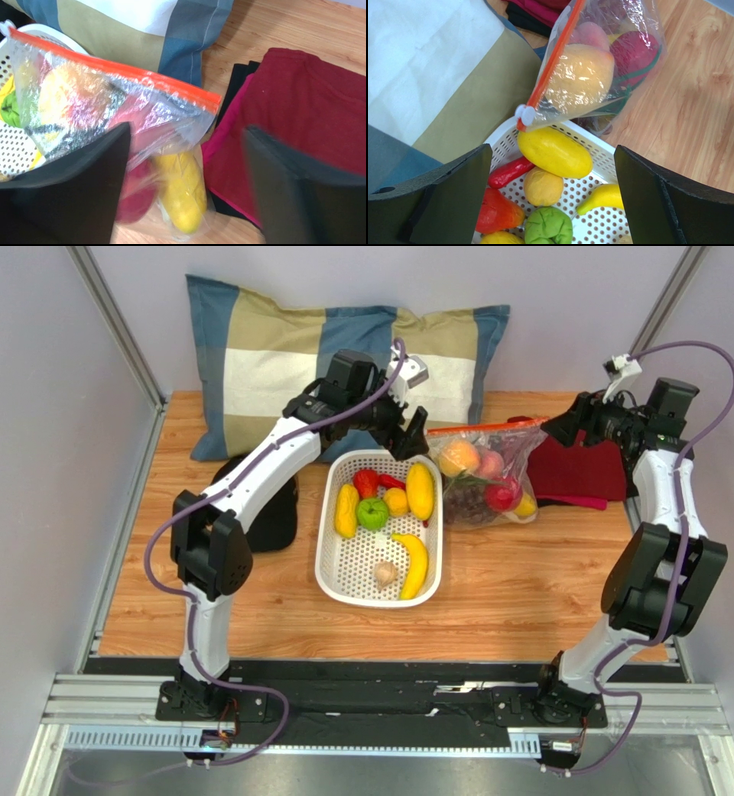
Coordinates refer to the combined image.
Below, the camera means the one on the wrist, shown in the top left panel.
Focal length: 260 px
Looking down the gripper's axis, the fingertips are behind the folded dark red cloth @ x=355, y=112 by 3.8 in.
The lateral move that lines the hand up with the folded dark red cloth @ x=355, y=112 is 7.8 in to the right.
